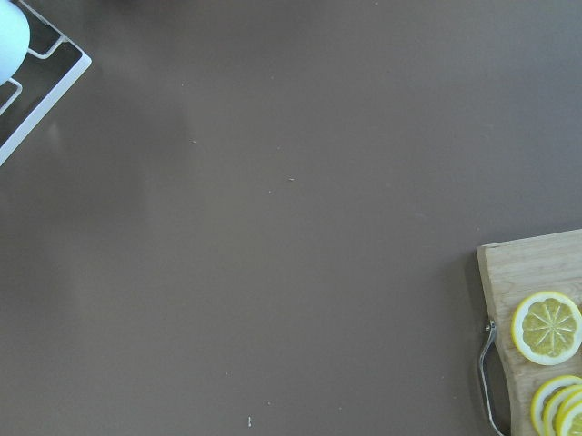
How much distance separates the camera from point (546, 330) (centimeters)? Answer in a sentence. The depth of point (546, 330) is 33.7 centimeters.
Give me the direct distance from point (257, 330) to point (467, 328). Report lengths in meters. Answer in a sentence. Point (257, 330) and point (467, 328) are 0.177 meters apart.
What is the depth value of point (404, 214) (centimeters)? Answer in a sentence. From where the picture was taken, point (404, 214) is about 36.3 centimeters away.
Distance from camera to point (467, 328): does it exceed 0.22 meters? yes
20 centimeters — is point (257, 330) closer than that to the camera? no
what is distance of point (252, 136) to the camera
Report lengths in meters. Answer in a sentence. Looking through the camera, point (252, 136) is about 0.367 meters away.
